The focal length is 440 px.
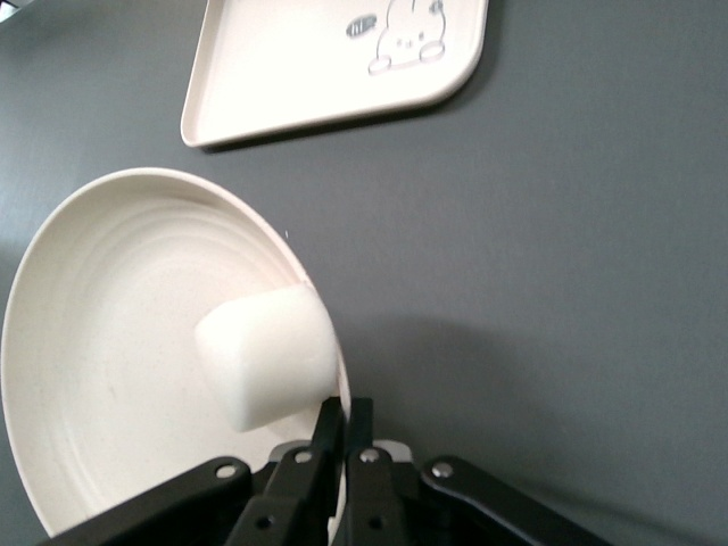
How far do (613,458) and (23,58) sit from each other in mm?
1120

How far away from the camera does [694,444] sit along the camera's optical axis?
175 mm

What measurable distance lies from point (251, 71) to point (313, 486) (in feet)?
1.255

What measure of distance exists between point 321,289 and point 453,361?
0.107 m

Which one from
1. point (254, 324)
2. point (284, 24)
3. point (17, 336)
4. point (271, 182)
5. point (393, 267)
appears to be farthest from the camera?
point (284, 24)

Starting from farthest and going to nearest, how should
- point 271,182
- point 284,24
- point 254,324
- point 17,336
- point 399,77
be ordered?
point 284,24 → point 271,182 → point 399,77 → point 17,336 → point 254,324

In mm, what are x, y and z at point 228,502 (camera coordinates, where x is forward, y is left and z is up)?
(106, 34, -55)

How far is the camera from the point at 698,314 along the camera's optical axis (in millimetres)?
182

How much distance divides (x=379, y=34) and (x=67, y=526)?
1.126ft

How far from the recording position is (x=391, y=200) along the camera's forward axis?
282 millimetres

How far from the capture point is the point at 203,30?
1.442ft

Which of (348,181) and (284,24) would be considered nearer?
(348,181)

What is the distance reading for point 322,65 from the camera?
1.125ft

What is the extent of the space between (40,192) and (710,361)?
0.802m

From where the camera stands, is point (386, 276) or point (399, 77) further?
point (399, 77)

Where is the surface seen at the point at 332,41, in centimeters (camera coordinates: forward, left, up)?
(34.2, 2.7, 18.2)

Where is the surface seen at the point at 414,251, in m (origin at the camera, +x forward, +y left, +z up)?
(0.266, -0.028, 0.014)

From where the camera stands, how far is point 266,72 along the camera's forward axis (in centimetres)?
38.2

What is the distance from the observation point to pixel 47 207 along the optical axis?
0.625 m

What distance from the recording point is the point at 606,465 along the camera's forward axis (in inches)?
7.49

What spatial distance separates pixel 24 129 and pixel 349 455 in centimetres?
91.2

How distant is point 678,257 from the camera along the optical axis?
19.0 cm

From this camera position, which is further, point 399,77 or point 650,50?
point 399,77
